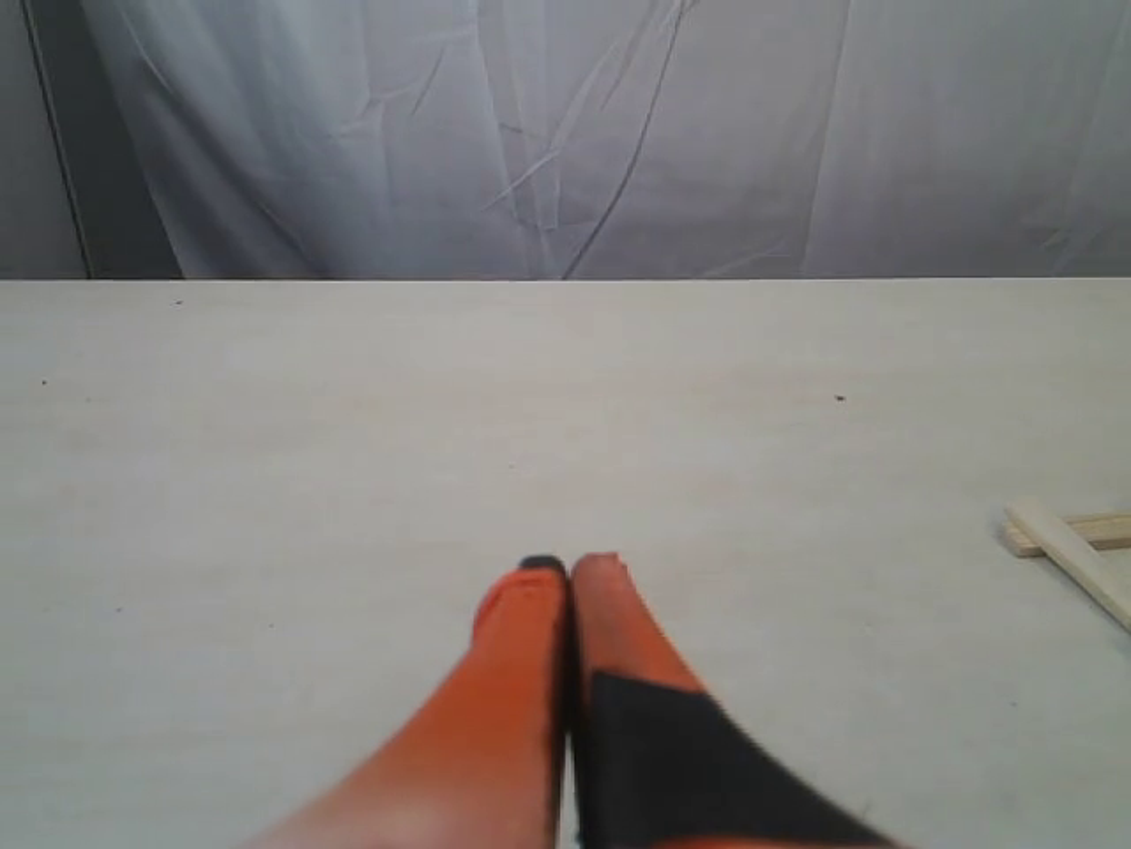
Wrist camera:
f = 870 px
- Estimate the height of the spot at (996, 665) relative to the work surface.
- roughly 0.000 meters
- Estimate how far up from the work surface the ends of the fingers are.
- roughly 0.186 meters
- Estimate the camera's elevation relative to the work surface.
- roughly 0.273 meters
